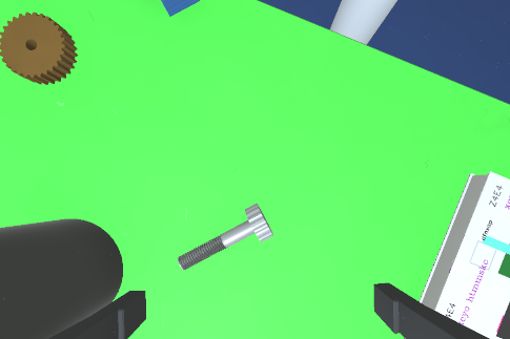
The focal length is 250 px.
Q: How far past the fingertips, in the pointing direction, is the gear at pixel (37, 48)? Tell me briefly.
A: I'd say 78mm.
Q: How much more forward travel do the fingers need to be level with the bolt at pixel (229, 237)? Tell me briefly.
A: Approx. 71mm.
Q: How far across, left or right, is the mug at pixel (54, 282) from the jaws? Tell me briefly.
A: From here, 117mm left.
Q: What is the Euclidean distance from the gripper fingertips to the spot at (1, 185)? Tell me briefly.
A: approx 240mm
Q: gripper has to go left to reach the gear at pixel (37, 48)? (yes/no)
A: Yes
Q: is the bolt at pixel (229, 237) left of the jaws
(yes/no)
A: Yes
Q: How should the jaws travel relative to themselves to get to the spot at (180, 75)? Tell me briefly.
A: Roughly 69mm left, 150mm up and 92mm forward.
